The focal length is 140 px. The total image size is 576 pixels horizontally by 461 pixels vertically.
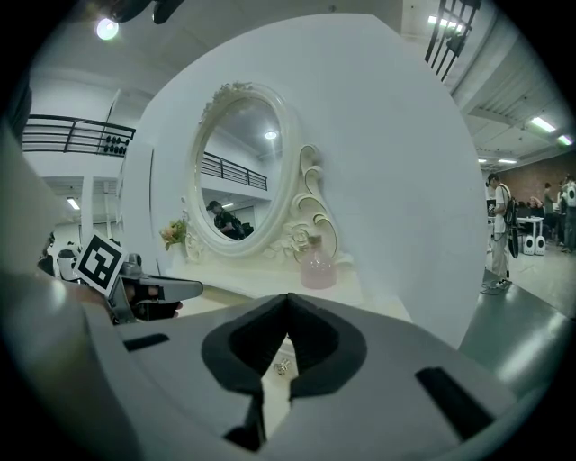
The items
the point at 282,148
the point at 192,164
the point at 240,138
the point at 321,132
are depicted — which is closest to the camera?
the point at 321,132

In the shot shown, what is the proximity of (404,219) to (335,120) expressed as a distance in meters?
0.32

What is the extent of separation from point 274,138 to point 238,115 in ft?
0.79

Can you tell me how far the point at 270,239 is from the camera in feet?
1.24

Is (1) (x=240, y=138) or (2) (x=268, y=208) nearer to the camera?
(2) (x=268, y=208)

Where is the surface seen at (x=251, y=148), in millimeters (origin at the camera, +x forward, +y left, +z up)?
(437, 128, 289)

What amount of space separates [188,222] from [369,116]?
0.78m

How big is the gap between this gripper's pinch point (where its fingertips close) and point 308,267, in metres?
0.18

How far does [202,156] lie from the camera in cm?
54.0

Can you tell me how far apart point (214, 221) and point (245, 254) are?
0.24m

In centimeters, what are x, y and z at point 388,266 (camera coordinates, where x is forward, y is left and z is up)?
(29.4, -25.8, -9.8)

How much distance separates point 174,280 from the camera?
0.17 metres

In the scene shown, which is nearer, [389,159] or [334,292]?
[334,292]

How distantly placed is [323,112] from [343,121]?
67mm

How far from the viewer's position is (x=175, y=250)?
1.883ft

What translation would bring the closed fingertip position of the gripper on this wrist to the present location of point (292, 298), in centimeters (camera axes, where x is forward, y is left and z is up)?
(-1.0, -1.1, 0.0)

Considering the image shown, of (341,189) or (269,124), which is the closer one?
(341,189)

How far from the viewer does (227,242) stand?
45.1 cm

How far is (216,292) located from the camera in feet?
1.49

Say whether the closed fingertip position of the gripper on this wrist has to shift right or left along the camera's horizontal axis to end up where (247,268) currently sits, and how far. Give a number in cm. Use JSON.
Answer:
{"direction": "left", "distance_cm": 12.3}

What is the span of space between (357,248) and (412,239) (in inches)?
5.69

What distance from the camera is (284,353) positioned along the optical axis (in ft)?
0.47

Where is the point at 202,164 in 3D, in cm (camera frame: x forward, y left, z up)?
(54.7, 40.3, 30.5)

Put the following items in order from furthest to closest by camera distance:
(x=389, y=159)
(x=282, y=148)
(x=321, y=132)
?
(x=282, y=148) > (x=321, y=132) > (x=389, y=159)

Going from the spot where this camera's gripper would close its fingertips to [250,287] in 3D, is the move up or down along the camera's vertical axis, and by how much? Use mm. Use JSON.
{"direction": "down", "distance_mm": 84}

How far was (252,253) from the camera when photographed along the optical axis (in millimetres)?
407

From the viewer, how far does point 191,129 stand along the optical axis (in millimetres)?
500
